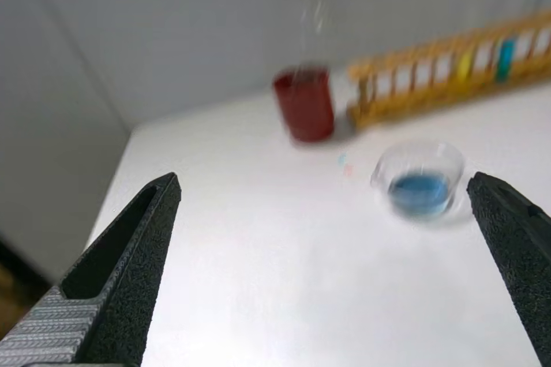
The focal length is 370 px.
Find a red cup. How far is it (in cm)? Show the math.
Pixel: (314, 121)
Opposite edges: (299, 67), (308, 141)
Span in pixels = sqrt((308 - 299)^2 + (141 - 67)^2) = 75 px
Actual span ≈ 10.7 cm
Depth = focal length * actual span / span in pixels = 370 * 10.7 / 75 = 52.8 cm
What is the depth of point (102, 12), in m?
0.60
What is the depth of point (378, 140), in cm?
49.5
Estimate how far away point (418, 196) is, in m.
0.40
